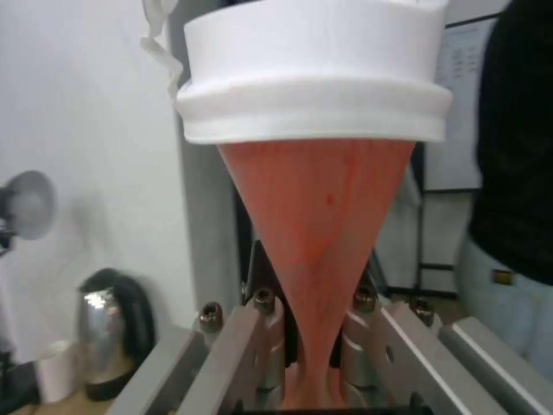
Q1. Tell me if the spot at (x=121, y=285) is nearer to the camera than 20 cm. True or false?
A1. False.

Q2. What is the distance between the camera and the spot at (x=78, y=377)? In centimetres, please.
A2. 61.3 cm.

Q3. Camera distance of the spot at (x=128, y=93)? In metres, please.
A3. 0.609 m.

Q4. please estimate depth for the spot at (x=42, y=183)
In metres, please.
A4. 0.543 m.

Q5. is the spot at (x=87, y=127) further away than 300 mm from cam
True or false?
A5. True.

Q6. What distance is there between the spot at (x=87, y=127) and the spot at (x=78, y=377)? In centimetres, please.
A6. 41.9 cm.

